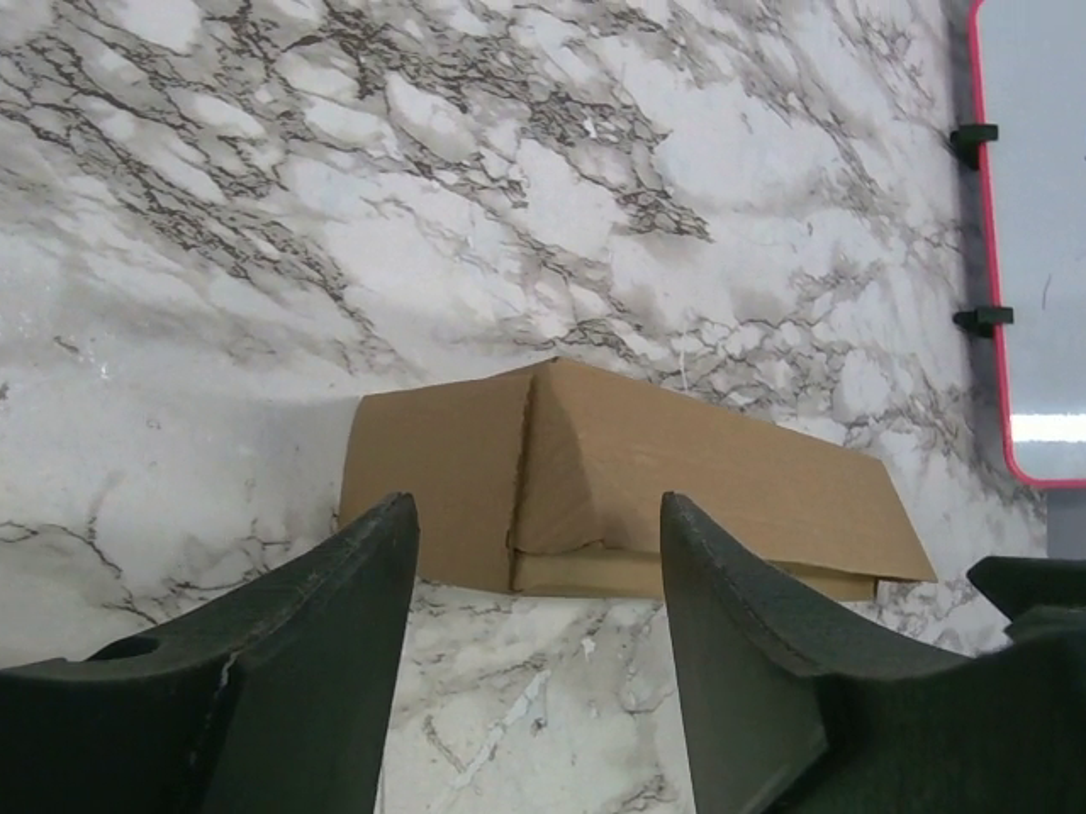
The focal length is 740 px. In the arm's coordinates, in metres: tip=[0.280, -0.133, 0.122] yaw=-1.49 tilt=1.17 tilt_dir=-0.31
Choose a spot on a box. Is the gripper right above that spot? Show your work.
Box: at (537, 457)
Where the gripper would land: (313, 513)
Gap right in the image ~ 0.012 m
Gap up in the image ~ 0.012 m
Image right, in the arm's axes = (cos(yaw), sin(yaw)) = (cos(-1.49), sin(-1.49)) = (0.081, -0.997)
Image up, in the arm's axes = (-sin(yaw), cos(yaw)) = (0.997, 0.081)
Move = gap right * image right + gap up * image up = 0.012 * (0.081, -0.997) + 0.012 * (0.997, 0.081) = (0.013, -0.011) m
Target = tip + move = (0.280, -0.133) + (0.013, -0.011) = (0.293, -0.144) m
Length of the move = sqrt(0.013**2 + (-0.011)**2) = 0.017 m
Lined up (within 0.02 m)? 0.017 < 0.02, so yes
